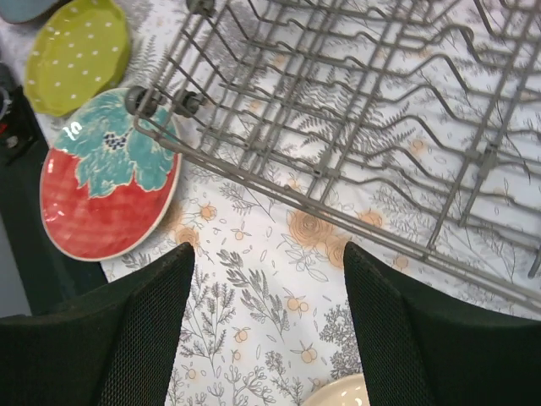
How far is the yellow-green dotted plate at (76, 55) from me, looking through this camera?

About 49.3 centimetres

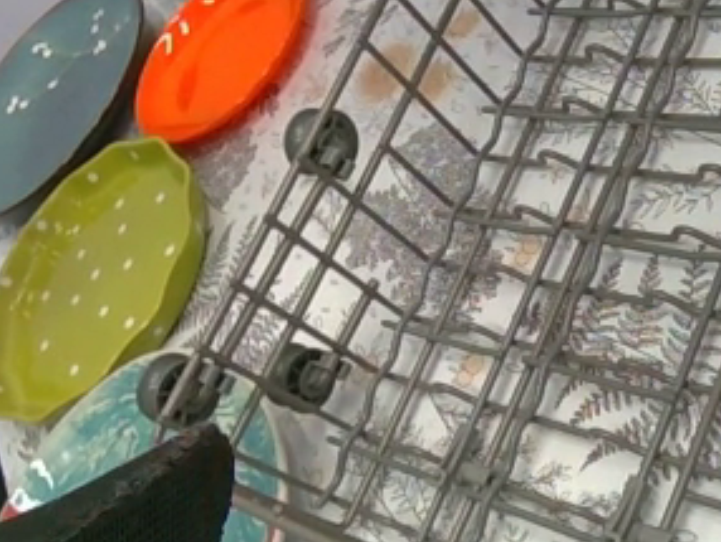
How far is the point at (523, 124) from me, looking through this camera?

About 47.9 centimetres

